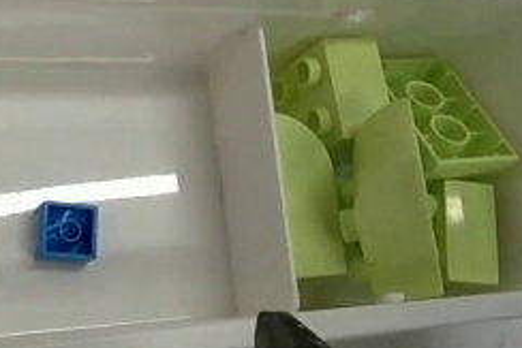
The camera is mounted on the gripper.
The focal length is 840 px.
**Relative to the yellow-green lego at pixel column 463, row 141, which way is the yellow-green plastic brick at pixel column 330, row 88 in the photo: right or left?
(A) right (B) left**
(B) left

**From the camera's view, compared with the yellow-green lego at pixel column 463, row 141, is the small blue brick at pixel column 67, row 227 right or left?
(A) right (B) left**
(B) left

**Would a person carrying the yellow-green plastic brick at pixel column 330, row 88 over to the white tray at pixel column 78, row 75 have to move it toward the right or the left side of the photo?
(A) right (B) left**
(B) left

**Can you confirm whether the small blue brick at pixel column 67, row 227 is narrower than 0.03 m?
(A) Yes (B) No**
(A) Yes

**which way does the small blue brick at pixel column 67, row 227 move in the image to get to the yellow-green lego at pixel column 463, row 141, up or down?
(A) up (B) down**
(A) up

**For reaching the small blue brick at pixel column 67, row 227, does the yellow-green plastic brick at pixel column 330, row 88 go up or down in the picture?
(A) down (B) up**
(A) down

